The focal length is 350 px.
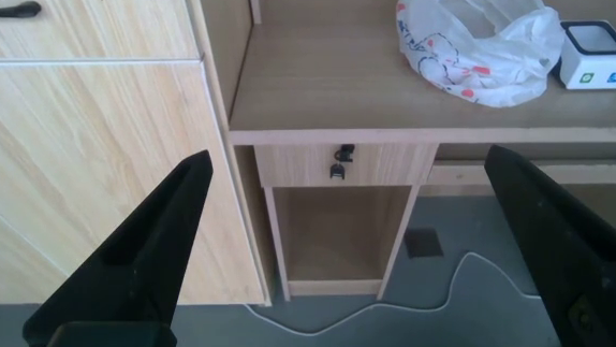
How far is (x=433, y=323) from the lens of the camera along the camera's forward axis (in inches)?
39.72

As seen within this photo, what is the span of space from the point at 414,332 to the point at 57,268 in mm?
937

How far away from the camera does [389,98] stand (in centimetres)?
55.4

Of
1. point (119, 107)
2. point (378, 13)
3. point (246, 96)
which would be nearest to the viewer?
point (119, 107)

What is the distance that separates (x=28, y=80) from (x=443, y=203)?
1198mm

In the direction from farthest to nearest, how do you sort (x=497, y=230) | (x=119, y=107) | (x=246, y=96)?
(x=497, y=230), (x=246, y=96), (x=119, y=107)

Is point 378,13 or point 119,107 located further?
point 378,13

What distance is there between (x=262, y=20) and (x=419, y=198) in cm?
85.8

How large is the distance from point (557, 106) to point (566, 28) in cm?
14.4

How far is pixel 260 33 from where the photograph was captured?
68.3cm

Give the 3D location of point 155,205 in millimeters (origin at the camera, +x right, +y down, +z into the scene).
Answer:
(-43, 9, 100)

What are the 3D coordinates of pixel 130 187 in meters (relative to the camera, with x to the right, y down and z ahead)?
(-0.302, 0.025, 0.602)

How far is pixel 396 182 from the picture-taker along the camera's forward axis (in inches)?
24.23

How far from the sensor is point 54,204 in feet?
2.09

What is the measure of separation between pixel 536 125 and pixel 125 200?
26.94 inches

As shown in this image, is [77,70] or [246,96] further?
[246,96]

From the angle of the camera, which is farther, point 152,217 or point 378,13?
point 378,13

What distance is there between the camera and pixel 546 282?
9.4cm

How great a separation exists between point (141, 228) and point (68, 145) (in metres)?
0.54

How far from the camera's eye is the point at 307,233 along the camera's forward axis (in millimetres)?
1061

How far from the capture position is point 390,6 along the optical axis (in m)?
0.75

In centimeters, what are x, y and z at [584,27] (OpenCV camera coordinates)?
(45.9, -24.4, 57.5)

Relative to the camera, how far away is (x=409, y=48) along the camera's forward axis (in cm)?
57.9
